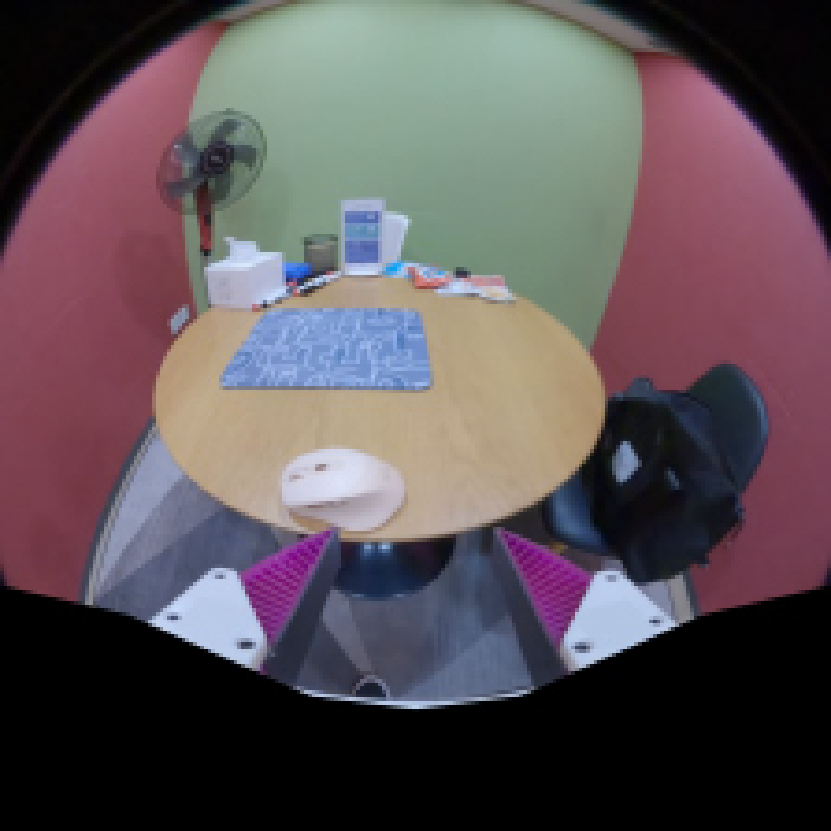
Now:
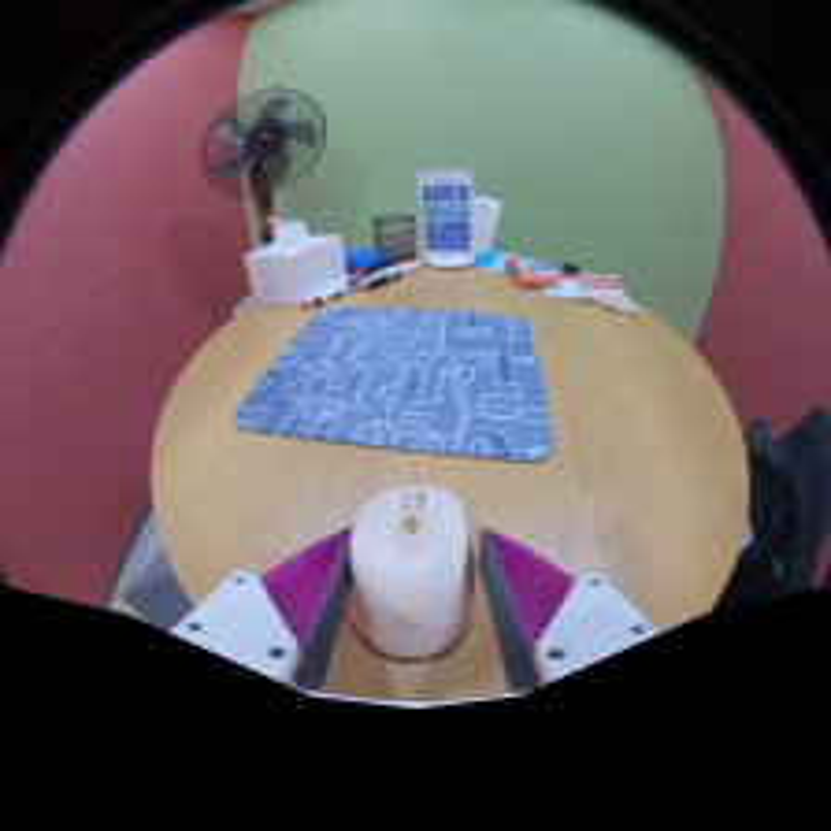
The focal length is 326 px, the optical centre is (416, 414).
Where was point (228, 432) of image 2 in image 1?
[216, 390]
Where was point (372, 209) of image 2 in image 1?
[300, 227]
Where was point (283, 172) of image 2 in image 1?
[224, 192]
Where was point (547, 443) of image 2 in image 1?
[428, 379]
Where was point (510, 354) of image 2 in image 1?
[405, 333]
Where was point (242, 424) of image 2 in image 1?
[227, 384]
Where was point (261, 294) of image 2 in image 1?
[217, 301]
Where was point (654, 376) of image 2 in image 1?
[517, 342]
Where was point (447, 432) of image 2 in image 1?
[364, 376]
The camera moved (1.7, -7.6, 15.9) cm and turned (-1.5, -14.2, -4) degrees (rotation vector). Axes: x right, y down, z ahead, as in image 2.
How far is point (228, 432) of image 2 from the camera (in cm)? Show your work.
Same point in image 1: (216, 390)
Lens distortion: too large to triangulate
Estimated depth ≈ 28.1 cm
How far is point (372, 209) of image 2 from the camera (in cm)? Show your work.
Same point in image 1: (300, 227)
Lens distortion: too large to triangulate
Estimated depth ≈ 122.0 cm
